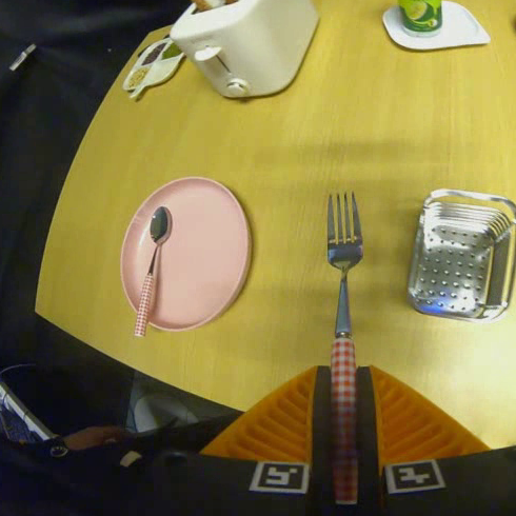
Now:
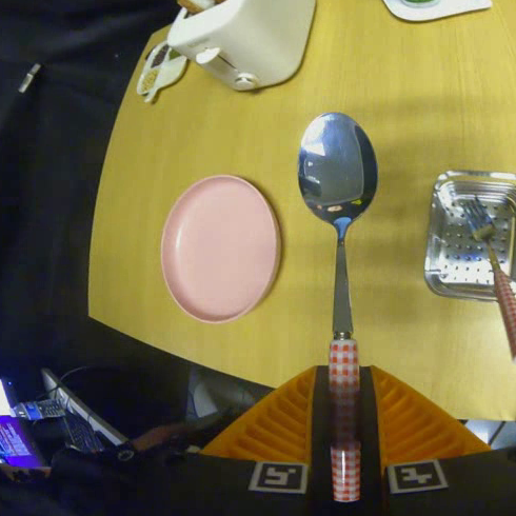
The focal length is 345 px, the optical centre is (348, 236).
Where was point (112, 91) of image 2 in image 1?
[95, 85]
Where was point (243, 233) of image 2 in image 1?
[214, 240]
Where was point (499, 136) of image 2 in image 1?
[483, 166]
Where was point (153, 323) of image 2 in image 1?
[103, 327]
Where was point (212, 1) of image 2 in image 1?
[223, 1]
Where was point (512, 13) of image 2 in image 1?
[507, 50]
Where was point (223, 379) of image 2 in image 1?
[168, 394]
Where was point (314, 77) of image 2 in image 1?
[305, 93]
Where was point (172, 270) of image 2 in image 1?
[131, 272]
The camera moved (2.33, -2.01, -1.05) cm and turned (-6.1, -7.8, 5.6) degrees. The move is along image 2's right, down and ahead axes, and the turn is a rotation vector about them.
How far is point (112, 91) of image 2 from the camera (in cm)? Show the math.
In image 1: (95, 85)
Lens distortion: too large to triangulate
Depth ≈ 84.1 cm
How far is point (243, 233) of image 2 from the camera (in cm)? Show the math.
In image 1: (214, 240)
Lens distortion: too large to triangulate
Depth ≈ 43.7 cm
